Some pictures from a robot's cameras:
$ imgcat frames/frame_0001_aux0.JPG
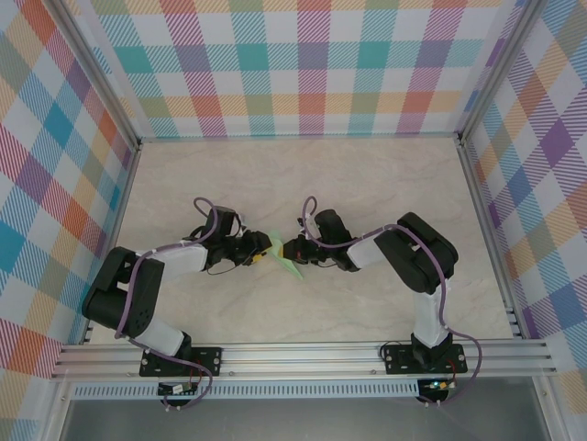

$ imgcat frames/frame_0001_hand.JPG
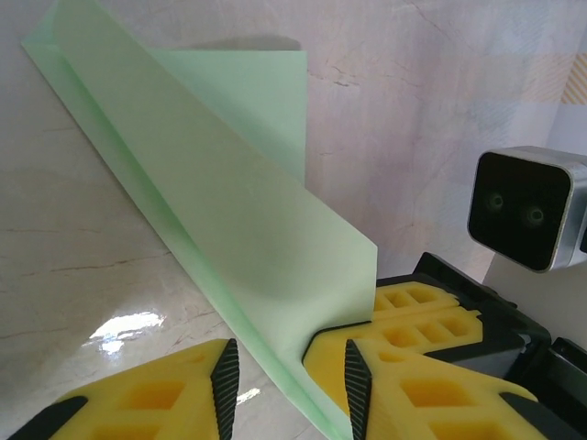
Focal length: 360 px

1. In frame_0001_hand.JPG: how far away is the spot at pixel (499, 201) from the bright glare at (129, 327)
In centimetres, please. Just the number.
14.4
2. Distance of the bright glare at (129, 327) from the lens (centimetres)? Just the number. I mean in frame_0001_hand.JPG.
9.9
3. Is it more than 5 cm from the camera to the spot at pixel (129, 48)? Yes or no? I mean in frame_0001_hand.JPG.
yes
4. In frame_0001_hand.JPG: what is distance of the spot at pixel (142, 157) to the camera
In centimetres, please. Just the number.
8.3
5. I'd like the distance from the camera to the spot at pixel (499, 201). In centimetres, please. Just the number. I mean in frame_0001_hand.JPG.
14.7
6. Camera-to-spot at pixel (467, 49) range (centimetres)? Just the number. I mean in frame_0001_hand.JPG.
22.7
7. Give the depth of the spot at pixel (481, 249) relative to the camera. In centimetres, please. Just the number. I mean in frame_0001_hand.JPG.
42.6
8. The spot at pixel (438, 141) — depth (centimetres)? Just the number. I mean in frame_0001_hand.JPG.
23.0
